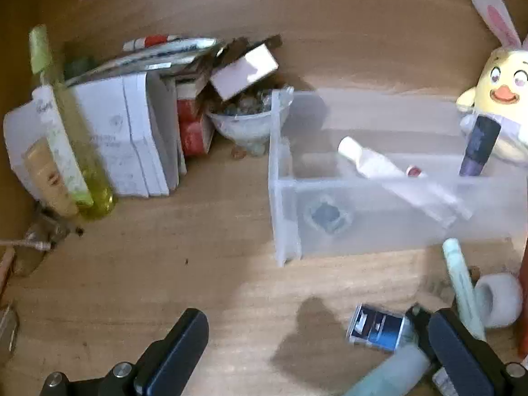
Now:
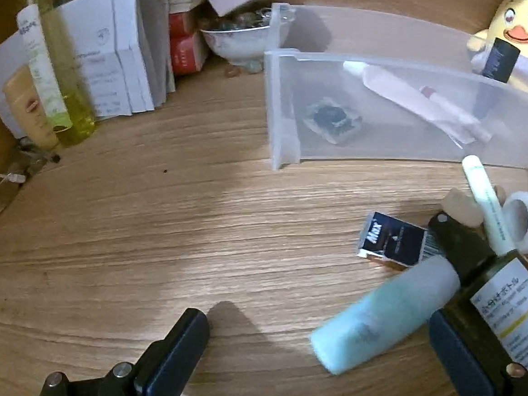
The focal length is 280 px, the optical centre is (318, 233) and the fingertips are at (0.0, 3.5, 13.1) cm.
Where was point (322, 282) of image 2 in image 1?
[319, 364]
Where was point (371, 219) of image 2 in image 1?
[359, 310]
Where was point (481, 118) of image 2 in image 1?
[464, 195]
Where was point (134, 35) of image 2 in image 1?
[147, 127]
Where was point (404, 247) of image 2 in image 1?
[385, 333]
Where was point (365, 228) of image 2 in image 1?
[354, 317]
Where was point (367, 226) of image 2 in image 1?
[355, 316]
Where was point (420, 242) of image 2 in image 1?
[398, 329]
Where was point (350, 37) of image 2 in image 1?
[343, 114]
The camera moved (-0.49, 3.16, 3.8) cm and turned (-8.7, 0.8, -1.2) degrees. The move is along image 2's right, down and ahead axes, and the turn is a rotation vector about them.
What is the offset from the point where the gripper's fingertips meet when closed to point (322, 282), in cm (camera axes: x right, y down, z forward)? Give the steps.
In image 1: (319, 364)
Lens distortion: too large to triangulate
Estimated depth ≈ 13.2 cm
Right of the camera = (x − centre x) × depth / focal length = (322 − 318) × 13.2 / 280 = 0.2 cm
Down from the camera = (y − centre y) × depth / focal length = (282 − 233) × 13.2 / 280 = 2.3 cm
Offset = (right, down, depth) − fingertips = (0.2, 2.3, 13.2) − (0.0, 3.5, 13.1) = (0.2, -1.2, 0.1) cm
Between the fingers? maybe
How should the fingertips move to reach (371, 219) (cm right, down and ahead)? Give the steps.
In image 1: (359, 310)
Lens distortion: too large to triangulate
Estimated depth ≈ 14.6 cm
Right of the camera = (x − centre x) × depth / focal length = (371 − 318) × 14.6 / 280 = 2.8 cm
Down from the camera = (y − centre y) × depth / focal length = (219 − 233) × 14.6 / 280 = -0.7 cm
Offset = (right, down, depth) − fingertips = (2.8, -0.7, 14.6) − (0.0, 3.5, 13.1) = (2.8, -4.2, 1.5) cm
Between the fingers? no
